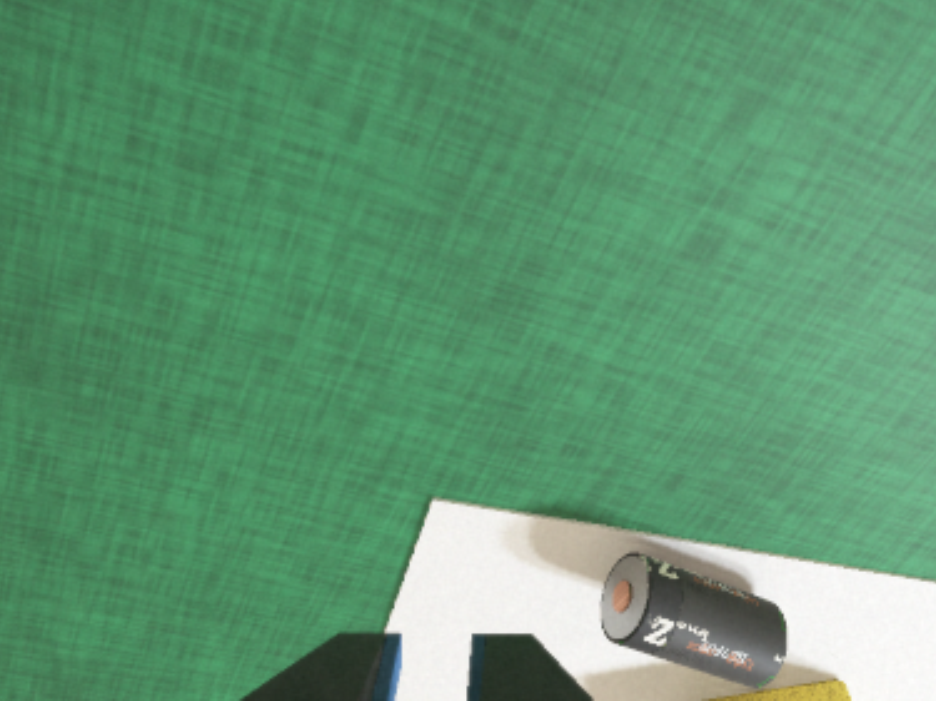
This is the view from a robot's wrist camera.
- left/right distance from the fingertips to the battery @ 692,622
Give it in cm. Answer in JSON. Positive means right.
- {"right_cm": 6.0}
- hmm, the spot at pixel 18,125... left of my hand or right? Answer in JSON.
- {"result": "left"}
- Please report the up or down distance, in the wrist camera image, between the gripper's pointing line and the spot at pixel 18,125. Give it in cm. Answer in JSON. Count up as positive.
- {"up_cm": 6.5}
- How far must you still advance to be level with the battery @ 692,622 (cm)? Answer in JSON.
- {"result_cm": 13.0}
